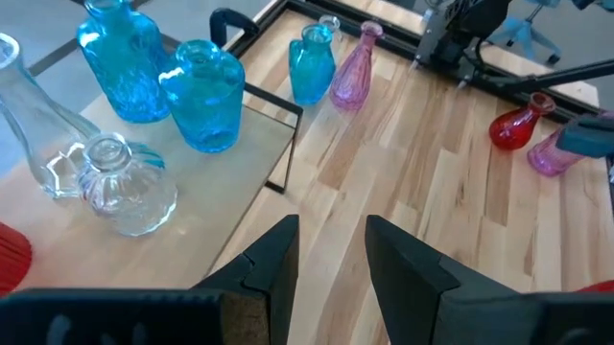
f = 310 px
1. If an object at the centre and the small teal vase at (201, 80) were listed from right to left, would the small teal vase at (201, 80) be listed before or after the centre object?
After.
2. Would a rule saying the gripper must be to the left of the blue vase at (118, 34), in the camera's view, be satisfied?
No.
